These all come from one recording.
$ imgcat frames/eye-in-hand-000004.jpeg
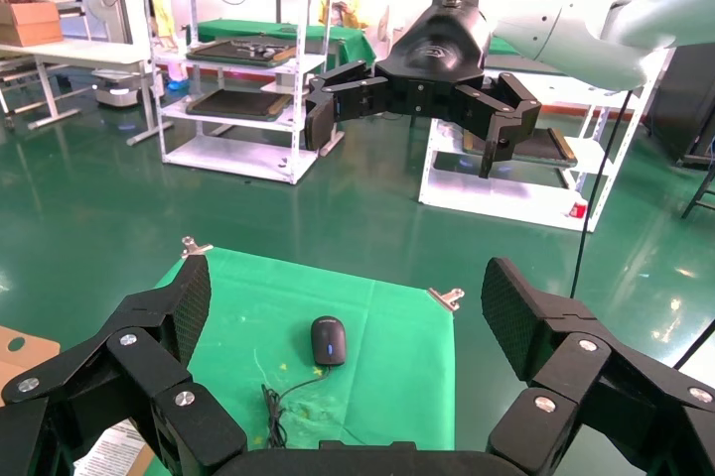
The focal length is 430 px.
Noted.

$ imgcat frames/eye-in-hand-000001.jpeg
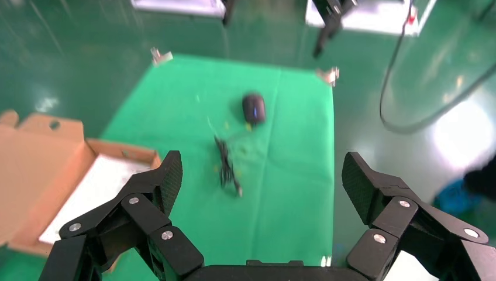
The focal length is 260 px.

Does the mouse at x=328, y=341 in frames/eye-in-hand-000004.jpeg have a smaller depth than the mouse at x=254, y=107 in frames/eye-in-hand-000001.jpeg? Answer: No.
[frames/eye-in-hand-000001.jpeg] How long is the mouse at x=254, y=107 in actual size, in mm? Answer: 85 millimeters.
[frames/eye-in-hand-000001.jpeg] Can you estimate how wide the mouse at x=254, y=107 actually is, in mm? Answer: 53 millimeters.
